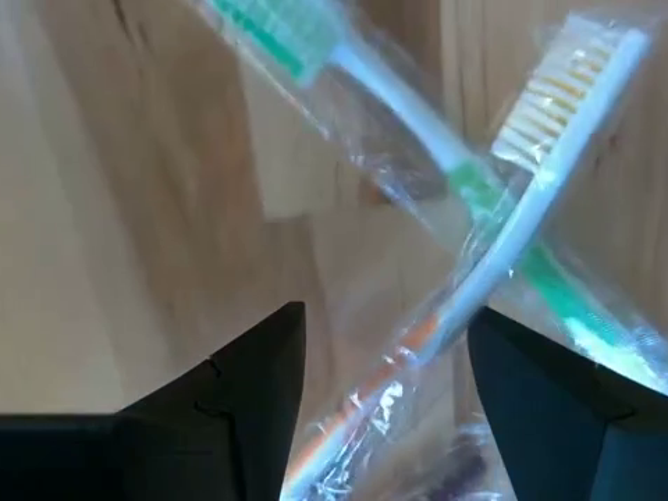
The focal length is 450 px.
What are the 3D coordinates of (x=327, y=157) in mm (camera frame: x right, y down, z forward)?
(-1, -21, 103)

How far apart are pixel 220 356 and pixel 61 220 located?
57 mm

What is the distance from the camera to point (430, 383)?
0.123 metres

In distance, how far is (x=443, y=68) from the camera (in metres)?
0.098

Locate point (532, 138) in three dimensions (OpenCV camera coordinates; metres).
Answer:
(0.043, -0.025, 0.097)

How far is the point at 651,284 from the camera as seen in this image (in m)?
0.116

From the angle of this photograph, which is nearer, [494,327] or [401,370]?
[494,327]

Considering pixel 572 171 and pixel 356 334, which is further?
pixel 356 334

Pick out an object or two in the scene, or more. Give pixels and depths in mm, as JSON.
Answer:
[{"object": "green-handled toothbrush", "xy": [405, 105], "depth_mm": 99}, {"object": "orange-handled toothbrush", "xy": [535, 195], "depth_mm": 98}]

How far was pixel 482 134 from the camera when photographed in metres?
0.103

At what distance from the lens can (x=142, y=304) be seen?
0.112 meters

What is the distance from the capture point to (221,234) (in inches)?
4.24

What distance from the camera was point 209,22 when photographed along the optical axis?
0.308ft

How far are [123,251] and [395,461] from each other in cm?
9.4

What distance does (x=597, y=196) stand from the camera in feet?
0.356

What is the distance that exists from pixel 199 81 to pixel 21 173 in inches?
1.77
